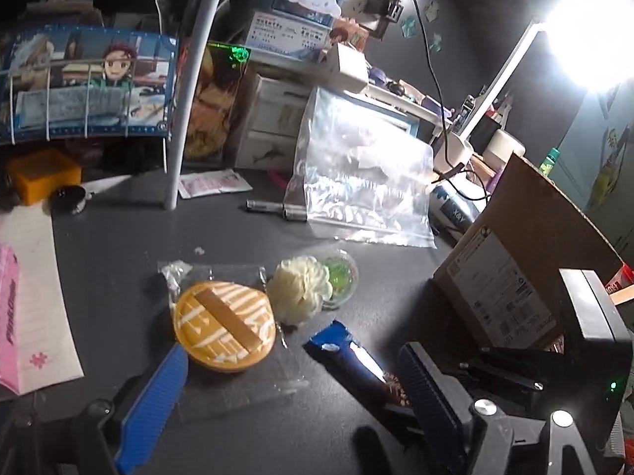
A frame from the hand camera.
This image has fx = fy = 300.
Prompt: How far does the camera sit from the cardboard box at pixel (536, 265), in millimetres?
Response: 215 millimetres

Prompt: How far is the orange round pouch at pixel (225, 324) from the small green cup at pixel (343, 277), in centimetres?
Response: 11.1 centimetres

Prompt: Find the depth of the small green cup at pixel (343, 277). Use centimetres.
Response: 25.4 centimetres

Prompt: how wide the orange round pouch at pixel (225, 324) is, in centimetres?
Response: 6.8 centimetres

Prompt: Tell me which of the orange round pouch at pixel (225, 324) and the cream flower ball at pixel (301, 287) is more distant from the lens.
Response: the cream flower ball

